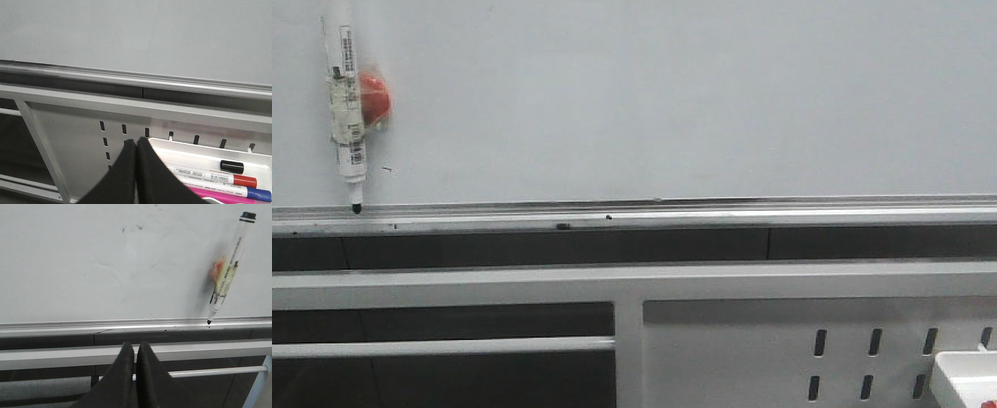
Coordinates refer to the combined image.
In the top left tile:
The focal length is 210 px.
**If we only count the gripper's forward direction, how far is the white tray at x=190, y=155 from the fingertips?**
18.8 centimetres

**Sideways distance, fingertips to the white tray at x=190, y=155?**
right 8.9 centimetres

